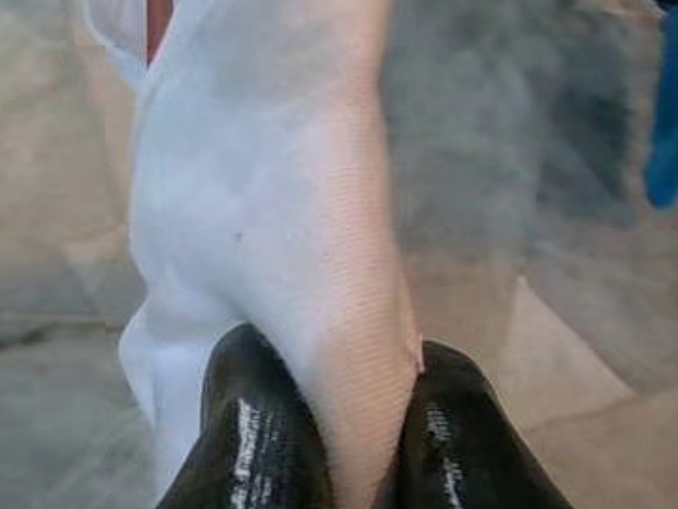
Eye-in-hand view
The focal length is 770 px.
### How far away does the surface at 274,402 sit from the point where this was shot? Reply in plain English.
That's 0.066 m.

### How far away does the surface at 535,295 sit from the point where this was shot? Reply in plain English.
That's 0.848 m.

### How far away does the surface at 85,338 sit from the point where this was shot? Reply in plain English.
That's 0.745 m.

